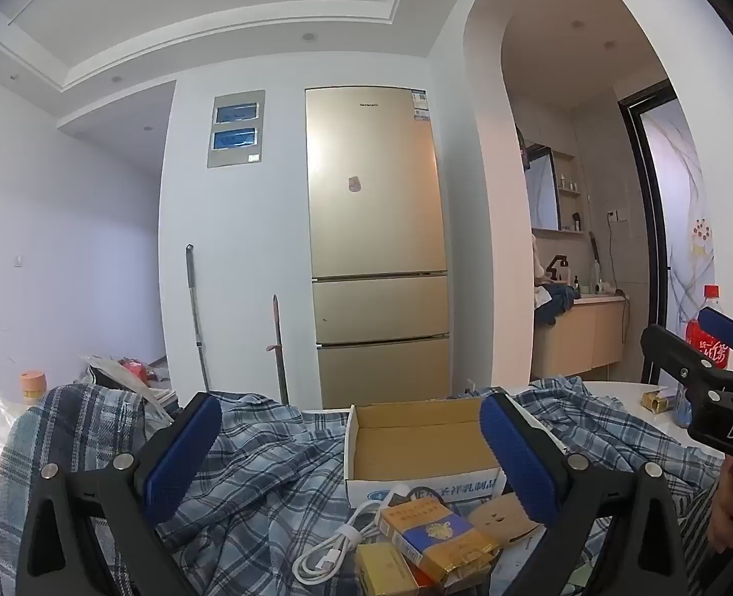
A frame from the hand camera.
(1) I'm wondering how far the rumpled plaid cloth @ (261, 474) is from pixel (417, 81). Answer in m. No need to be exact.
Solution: 2.2 m
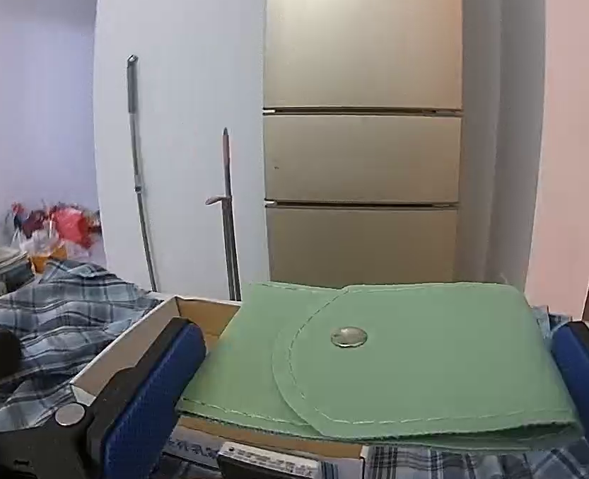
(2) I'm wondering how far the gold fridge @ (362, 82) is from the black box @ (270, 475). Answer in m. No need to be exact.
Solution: 1.0 m
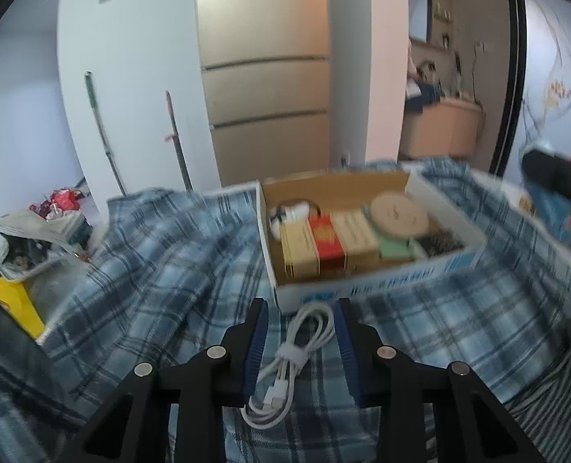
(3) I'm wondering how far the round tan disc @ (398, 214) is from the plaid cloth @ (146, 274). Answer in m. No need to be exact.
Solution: 0.3 m
